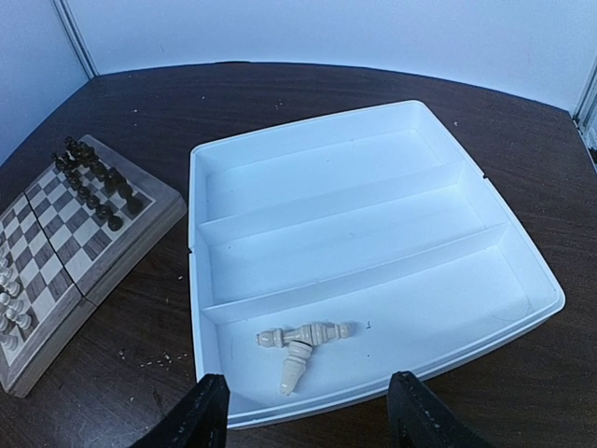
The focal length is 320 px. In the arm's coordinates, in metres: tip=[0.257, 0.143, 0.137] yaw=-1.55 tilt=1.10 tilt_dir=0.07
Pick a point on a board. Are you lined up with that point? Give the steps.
Board: pixel (67, 260)
Spot straight below the gripper: (329, 417)
Error right in the image ≈ -0.261 m
Error up in the image ≈ 0.123 m
Image right, in the arm's axes = (cos(yaw), sin(yaw)) = (cos(-1.55), sin(-1.55)) = (0.021, -1.000)
Image up, in the arm's axes = (-sin(yaw), cos(yaw)) = (1.000, 0.021)
Move = error right × image right + error up × image up = -0.261 × (0.021, -1.000) + 0.123 × (1.000, 0.021) = (0.118, 0.264) m
New position = tip + move = (0.257, 0.143) + (0.118, 0.264) = (0.375, 0.407) m
Length of the move = √(0.118² + 0.264²) = 0.289 m
Lined up (within 0.02 m)? 0.289 ≥ 0.02, so no
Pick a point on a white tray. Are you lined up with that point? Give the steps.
White tray: pixel (357, 217)
Spot straight below the gripper: (329, 417)
Error right in the image ≈ 0.036 m
Error up in the image ≈ 0.171 m
Image right, in the arm's axes = (cos(yaw), sin(yaw)) = (cos(-1.55), sin(-1.55)) = (0.021, -1.000)
Image up, in the arm's axes = (-sin(yaw), cos(yaw)) = (1.000, 0.021)
Move = error right × image right + error up × image up = 0.036 × (0.021, -1.000) + 0.171 × (1.000, 0.021) = (0.172, -0.032) m
New position = tip + move = (0.257, 0.143) + (0.172, -0.032) = (0.429, 0.111) m
Length of the move = √(0.172² + (-0.032)²) = 0.175 m
Lined up (within 0.02 m)? 0.175 ≥ 0.02, so no
